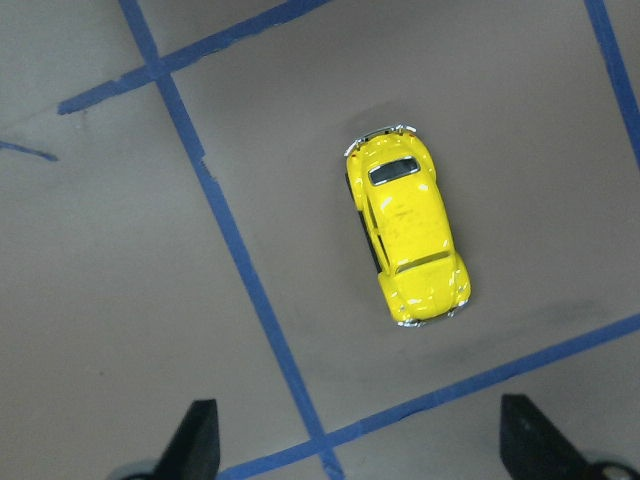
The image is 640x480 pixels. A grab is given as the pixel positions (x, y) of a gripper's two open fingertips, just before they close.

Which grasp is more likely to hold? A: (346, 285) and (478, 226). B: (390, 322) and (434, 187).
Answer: A

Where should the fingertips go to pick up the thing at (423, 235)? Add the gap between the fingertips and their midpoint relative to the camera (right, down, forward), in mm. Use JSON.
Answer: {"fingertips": [[351, 247], [460, 211]], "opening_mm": 65, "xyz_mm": [46, -4, 266]}

